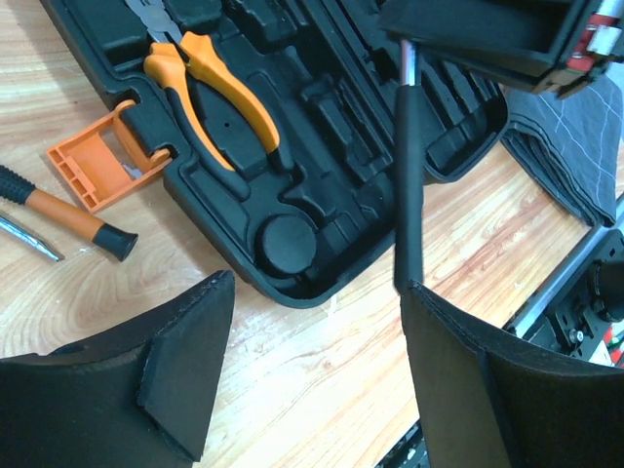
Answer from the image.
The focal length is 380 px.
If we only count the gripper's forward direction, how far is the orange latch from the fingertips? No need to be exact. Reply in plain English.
Something like 61 mm.
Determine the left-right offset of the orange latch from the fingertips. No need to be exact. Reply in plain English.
Looks like 111 mm left.
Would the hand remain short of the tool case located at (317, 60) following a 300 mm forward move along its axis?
No.
